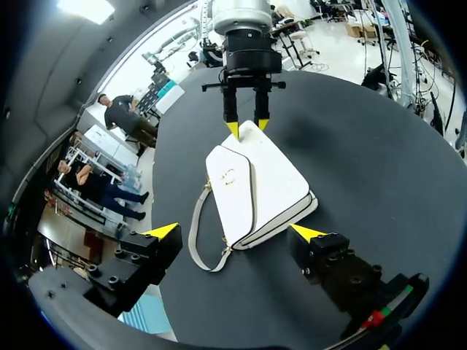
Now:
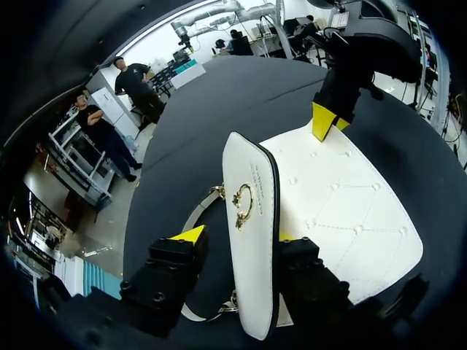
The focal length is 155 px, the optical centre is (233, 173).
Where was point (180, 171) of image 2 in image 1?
[181, 183]
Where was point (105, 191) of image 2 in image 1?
[121, 221]
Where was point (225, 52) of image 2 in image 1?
[200, 62]
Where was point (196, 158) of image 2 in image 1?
[190, 171]
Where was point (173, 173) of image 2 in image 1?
[176, 185]
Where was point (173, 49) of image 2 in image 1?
[150, 72]
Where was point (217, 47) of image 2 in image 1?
[190, 60]
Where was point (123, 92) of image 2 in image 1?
[114, 125]
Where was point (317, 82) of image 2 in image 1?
hidden
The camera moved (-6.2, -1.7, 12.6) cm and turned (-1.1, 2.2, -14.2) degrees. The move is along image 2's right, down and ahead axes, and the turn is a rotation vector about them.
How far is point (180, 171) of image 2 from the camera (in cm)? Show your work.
Same point in image 1: (181, 183)
Lens distortion: small
Without the rotation = (181, 183) rotated by (1.1, -2.2, 14.2) degrees = (174, 166)
Disparity in x = 174 - 180 = -6 px, too small to triangulate
Depth ≈ 31.2 cm
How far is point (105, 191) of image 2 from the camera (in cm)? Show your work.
Same point in image 1: (121, 221)
Lens distortion: too large to triangulate
Depth ≈ 234.7 cm
